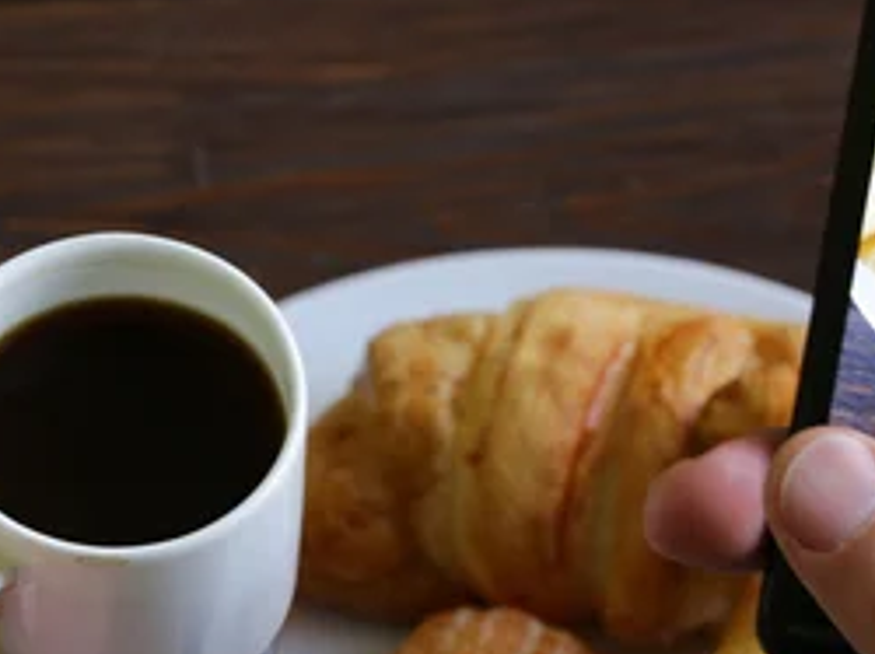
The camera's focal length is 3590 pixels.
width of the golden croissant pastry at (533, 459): 6.2 centimetres.
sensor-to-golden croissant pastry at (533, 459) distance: 62.9 centimetres.
